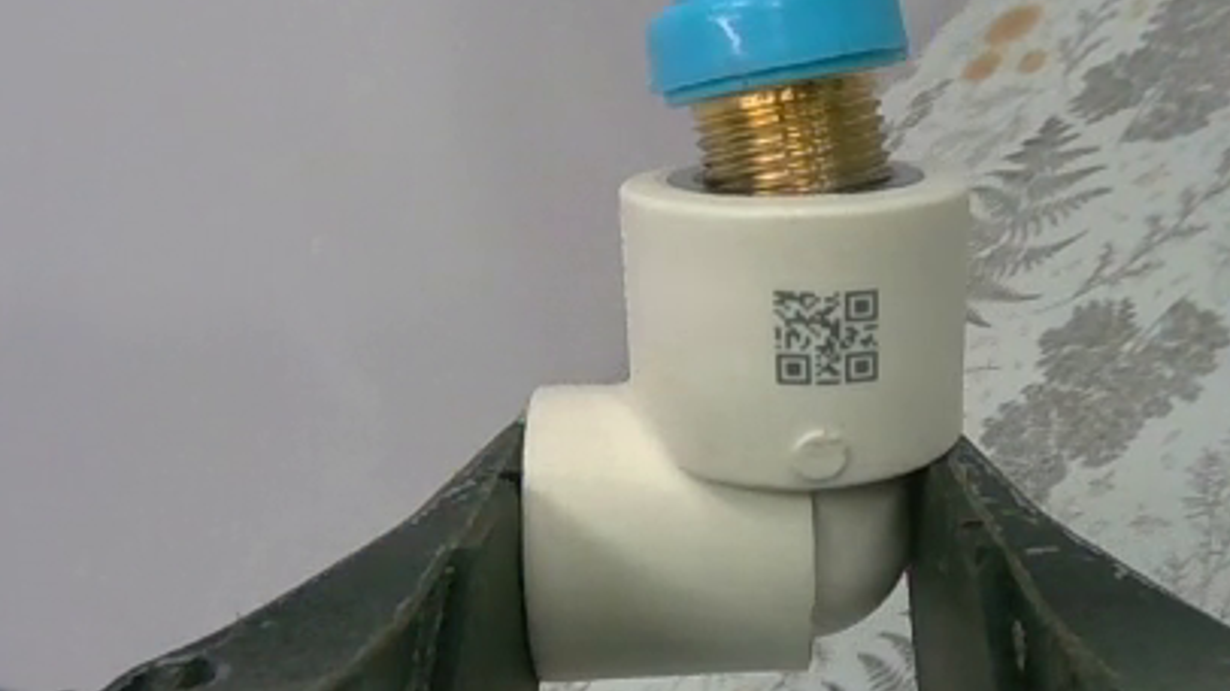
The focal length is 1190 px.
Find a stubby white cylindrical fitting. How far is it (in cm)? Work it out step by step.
Location: (792, 319)
Edge pixels: (628, 335), (961, 327)
Span in pixels = √((961 - 628)² + (335 - 327)²) = 333 px
Physical span ≈ 3.5 cm
Depth = focal length · physical span / span in pixels = 1190 · 3.5 / 333 = 12.5 cm
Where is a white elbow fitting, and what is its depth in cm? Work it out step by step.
Location: (713, 501)
Edge pixels: (528, 424), (958, 424)
Span in pixels = 958 - 528 = 430 px
Physical span ≈ 4.6 cm
Depth = focal length · physical span / span in pixels = 1190 · 4.6 / 430 = 12.7 cm
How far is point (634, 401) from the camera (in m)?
0.130
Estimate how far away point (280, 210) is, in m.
0.614
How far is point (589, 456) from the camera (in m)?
0.126
